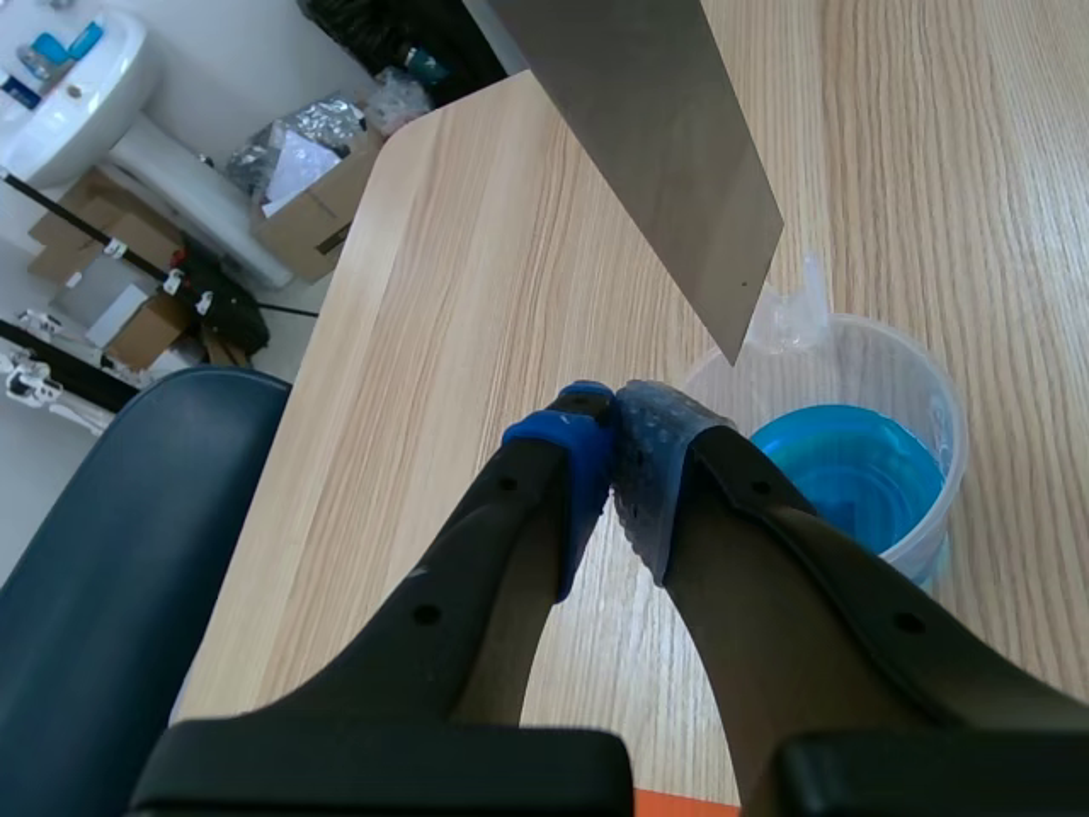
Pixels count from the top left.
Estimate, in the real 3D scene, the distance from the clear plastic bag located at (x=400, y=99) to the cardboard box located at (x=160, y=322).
Approx. 36.2 inches.

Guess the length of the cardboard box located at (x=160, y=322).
Approx. 8.9 inches.

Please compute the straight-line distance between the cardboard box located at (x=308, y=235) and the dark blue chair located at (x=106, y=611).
Approx. 68.4 inches.

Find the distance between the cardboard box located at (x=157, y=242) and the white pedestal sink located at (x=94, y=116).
Approx. 17.1 inches.

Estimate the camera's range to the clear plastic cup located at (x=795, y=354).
Approx. 9.2 inches.

